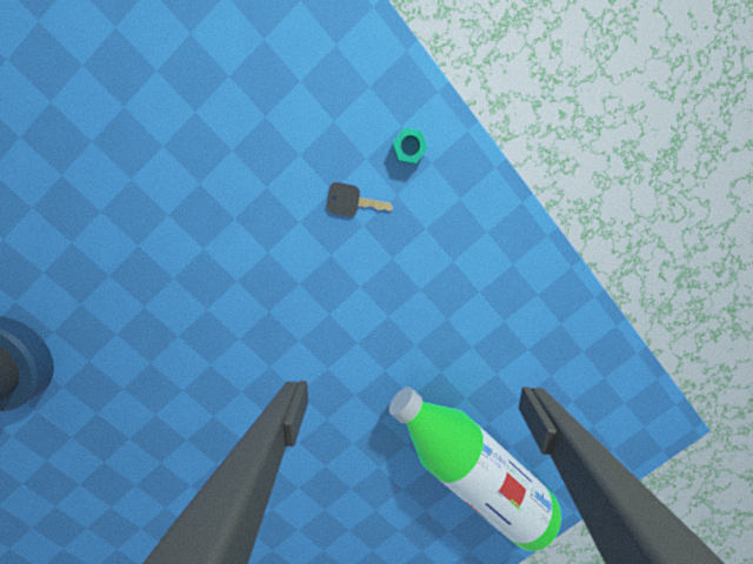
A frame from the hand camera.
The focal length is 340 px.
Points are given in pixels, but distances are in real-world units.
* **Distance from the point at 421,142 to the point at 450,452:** 26.8 centimeters
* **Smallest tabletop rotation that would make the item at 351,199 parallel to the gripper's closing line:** 9°
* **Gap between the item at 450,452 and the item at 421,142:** 20.2 centimeters
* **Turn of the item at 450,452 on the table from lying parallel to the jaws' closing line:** 44°
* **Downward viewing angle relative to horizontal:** 77°
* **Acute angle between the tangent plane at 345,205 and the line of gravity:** 90°
